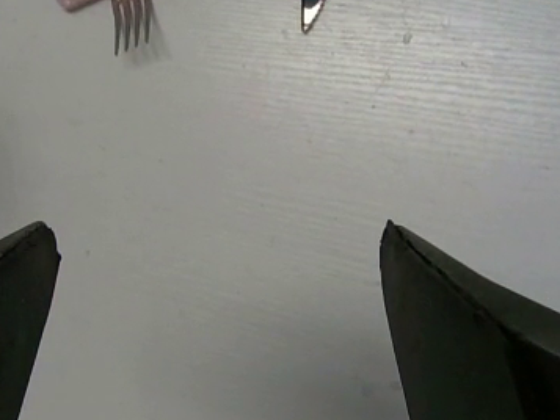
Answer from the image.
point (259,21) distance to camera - 13 in
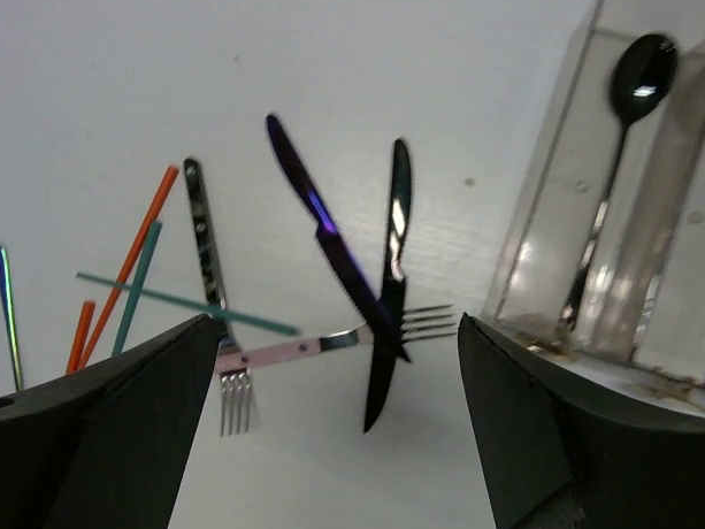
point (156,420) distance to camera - 4 in
